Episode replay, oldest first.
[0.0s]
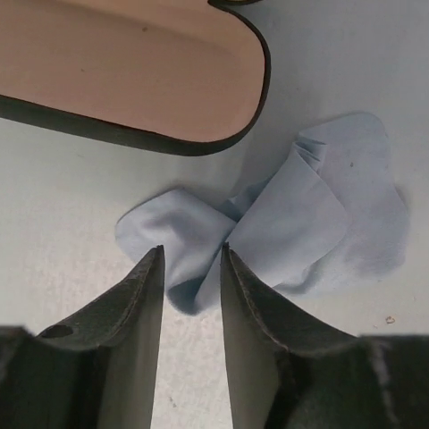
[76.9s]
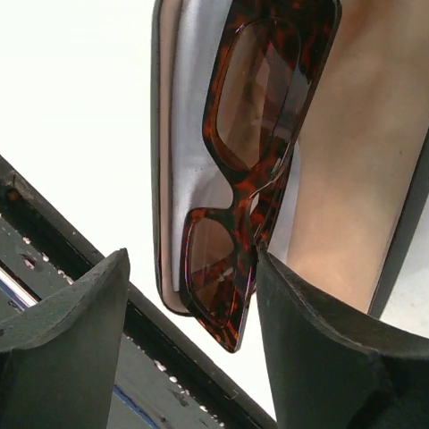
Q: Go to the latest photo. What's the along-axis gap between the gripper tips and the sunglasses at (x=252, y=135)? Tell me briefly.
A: Roughly 4 centimetres.
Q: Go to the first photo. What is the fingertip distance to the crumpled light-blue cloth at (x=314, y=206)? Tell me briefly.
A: 5 centimetres in a straight line.
